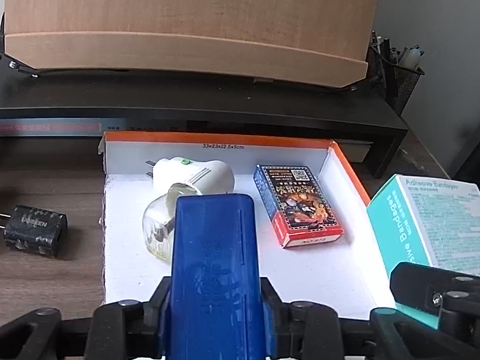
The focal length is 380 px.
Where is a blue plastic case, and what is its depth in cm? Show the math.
Location: (214, 289)
Opposite edges: (170, 294), (261, 292)
Apparent span = √((261 - 170)² + (294 - 292)²) = 91 px
Actual span ≈ 3.0 cm
Distance = focal length · actual span / apparent span = 380 · 3.0 / 91 = 12.5 cm
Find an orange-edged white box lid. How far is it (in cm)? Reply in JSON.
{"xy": [343, 169], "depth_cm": 35.0}
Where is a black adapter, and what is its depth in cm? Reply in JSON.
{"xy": [35, 232], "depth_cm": 26.5}
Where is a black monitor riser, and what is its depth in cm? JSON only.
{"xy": [166, 107], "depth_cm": 31.4}
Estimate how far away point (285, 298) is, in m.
0.28
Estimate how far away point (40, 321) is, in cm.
8.7
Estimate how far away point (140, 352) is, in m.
0.10
